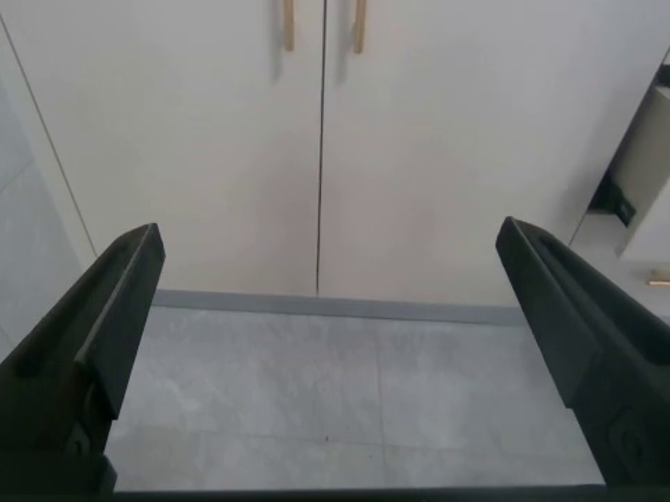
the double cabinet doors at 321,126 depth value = 25.4 inches.
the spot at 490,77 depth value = 23.5 inches.
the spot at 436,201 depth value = 28.7 inches.
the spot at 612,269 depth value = 32.1 inches.
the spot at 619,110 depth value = 24.7 inches.
